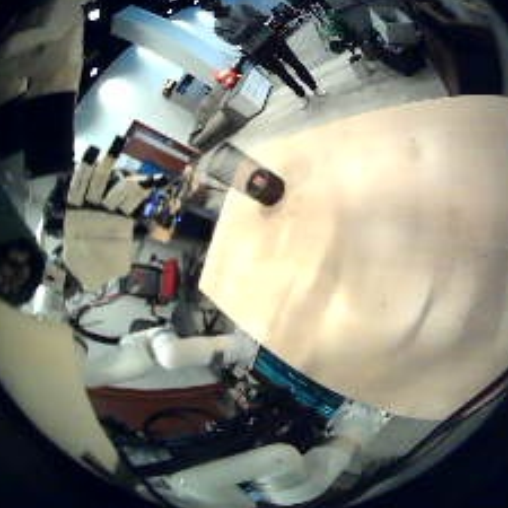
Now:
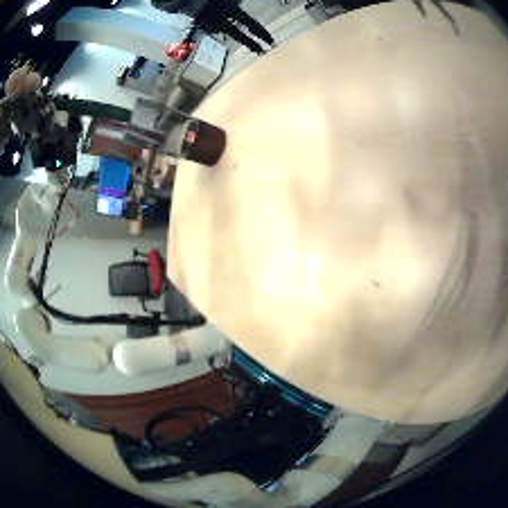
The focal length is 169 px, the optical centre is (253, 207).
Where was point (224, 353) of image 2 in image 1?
[246, 361]
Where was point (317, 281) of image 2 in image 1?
[344, 302]
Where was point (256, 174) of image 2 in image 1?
[308, 223]
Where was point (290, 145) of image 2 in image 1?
[337, 209]
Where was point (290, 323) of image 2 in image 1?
[320, 332]
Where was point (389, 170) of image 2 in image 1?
[398, 239]
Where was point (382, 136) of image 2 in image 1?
[398, 217]
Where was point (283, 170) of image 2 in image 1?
[330, 225]
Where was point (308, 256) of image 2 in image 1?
[340, 285]
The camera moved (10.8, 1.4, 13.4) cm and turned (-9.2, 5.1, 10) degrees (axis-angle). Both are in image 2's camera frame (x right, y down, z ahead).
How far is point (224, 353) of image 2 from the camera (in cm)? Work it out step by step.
In image 1: (246, 361)
Lens distortion: too large to triangulate
Depth ≈ 40.4 cm
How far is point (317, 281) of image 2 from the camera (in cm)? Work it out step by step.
In image 1: (344, 302)
Lens distortion: too large to triangulate
Depth ≈ 22.4 cm
